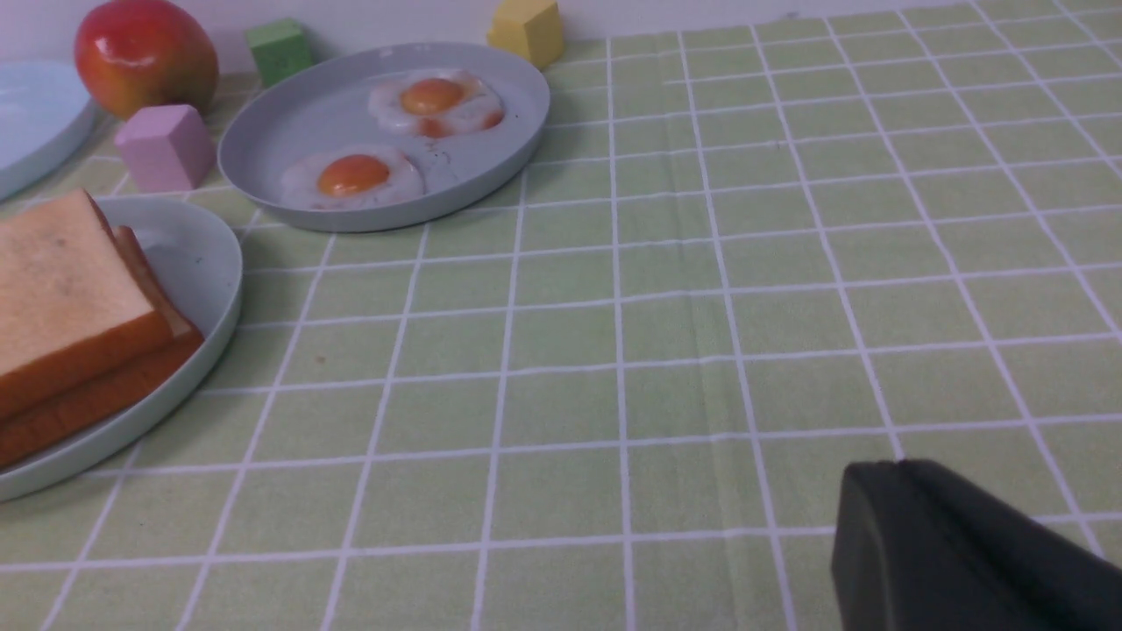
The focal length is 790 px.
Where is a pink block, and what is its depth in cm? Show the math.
Position in the image: (165, 145)
Edges: (147, 108), (187, 189)
Apparent size = sqrt((187 - 147)**2 + (189 - 108)**2) = 90 px
True size ~ 5.1 cm
Distance from the camera = focal length * true size / apparent size = 790 * 5.1 / 90 = 44.8 cm
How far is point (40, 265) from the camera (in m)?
0.333
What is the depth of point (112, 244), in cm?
34.1
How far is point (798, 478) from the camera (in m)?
0.271
